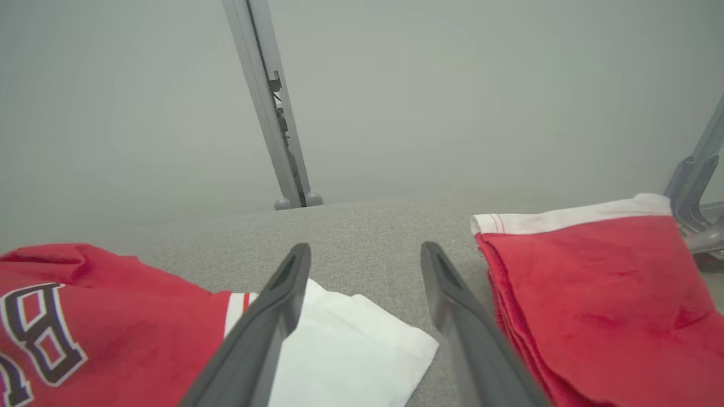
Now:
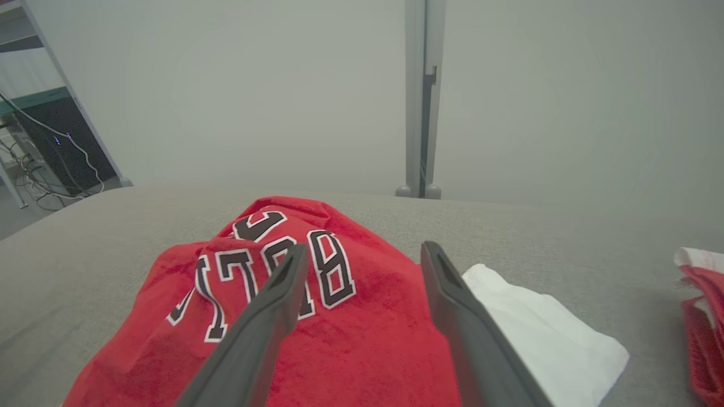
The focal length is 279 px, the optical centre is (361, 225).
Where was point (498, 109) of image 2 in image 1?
[351, 109]
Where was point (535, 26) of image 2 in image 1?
[363, 24]
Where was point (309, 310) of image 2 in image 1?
[24, 395]
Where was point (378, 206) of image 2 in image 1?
[213, 229]
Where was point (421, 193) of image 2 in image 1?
[302, 203]
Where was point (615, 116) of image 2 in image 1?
[454, 102]
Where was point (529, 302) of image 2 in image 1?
[342, 308]
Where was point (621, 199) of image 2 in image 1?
[479, 176]
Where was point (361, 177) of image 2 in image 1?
[233, 198]
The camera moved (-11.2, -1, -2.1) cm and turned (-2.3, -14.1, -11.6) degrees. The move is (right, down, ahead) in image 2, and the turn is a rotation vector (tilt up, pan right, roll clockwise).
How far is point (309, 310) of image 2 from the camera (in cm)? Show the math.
Same point in image 1: (24, 395)
Lens distortion: too large to triangulate
Depth ≈ 19.3 cm
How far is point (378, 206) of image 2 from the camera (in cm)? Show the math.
Same point in image 1: (213, 229)
Lens distortion: small
With the camera's turn undone = (213, 229) rotated by (2.3, 14.1, 11.6) degrees = (295, 197)
Parallax in x = 295 - 378 = -83 px
Pixels from centre = 295 - 361 = -66 px
Depth = (focal length · move right - pixels from centre · move ahead) / parallax = (279 · (-11.2) - (-66) · (-2.1)) / (-83) = (-3124.8 - 138.6) / (-83) = -3263.4 / (-83) = 39.3 cm
